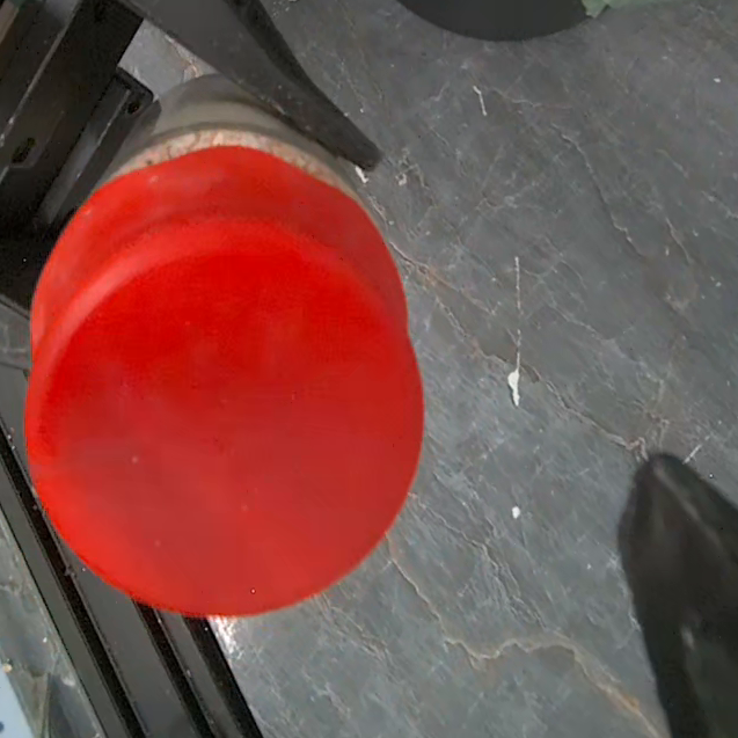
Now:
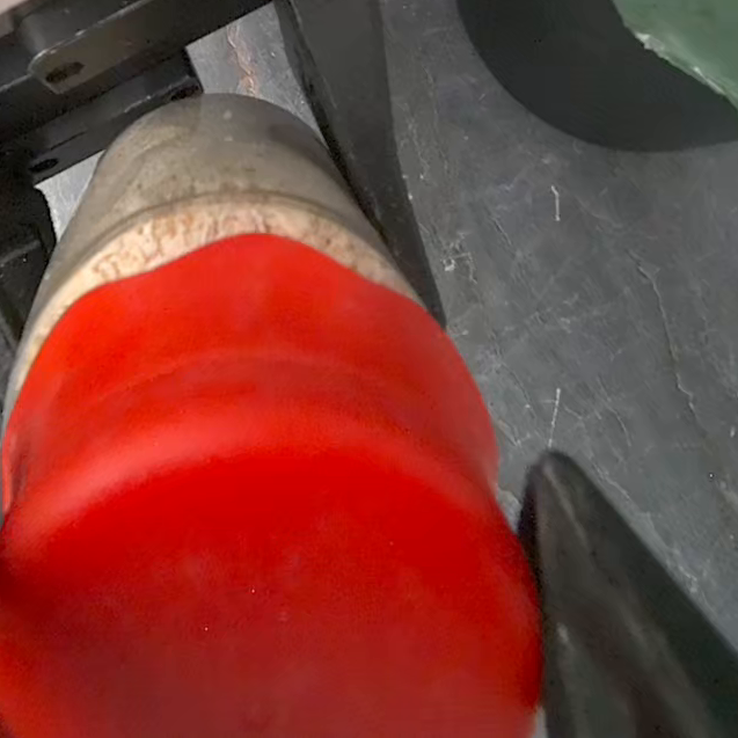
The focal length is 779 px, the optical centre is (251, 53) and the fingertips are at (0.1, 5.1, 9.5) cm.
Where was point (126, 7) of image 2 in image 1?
[32, 81]
